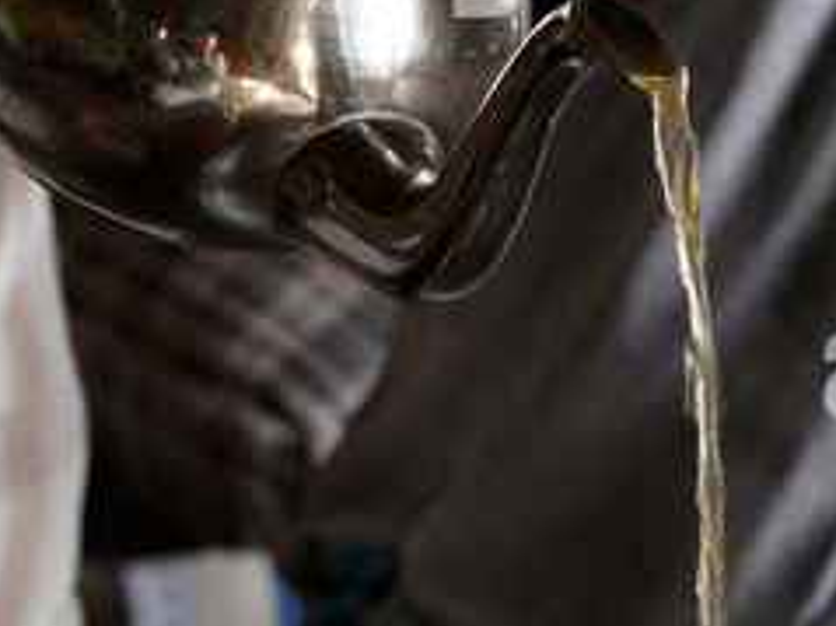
[INFO] object width the teapot spout: 0.03 m
[INFO] depth of the teapot spout: 0.59 m
